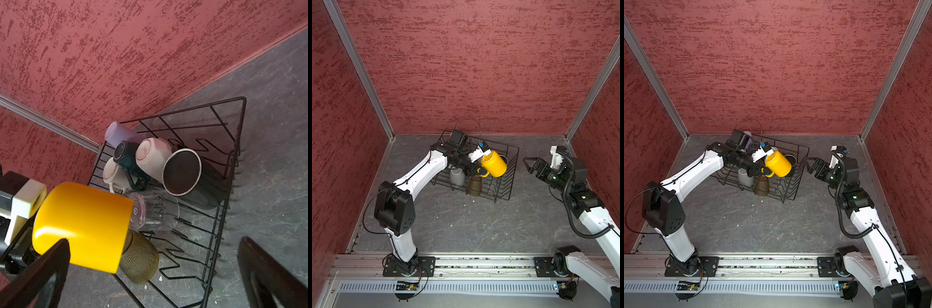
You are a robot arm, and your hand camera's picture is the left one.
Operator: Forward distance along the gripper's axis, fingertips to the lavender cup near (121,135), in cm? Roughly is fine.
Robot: 40 centimetres ahead.
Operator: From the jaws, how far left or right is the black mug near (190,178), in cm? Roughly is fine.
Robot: Approximately 7 centimetres right.
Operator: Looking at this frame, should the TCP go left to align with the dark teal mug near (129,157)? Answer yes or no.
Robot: yes
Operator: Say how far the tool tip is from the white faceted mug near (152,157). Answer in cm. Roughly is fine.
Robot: Around 26 centimetres, I'd say.
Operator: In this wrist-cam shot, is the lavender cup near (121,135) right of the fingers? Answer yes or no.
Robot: no
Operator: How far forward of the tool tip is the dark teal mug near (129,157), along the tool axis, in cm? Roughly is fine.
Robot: Close to 31 centimetres.
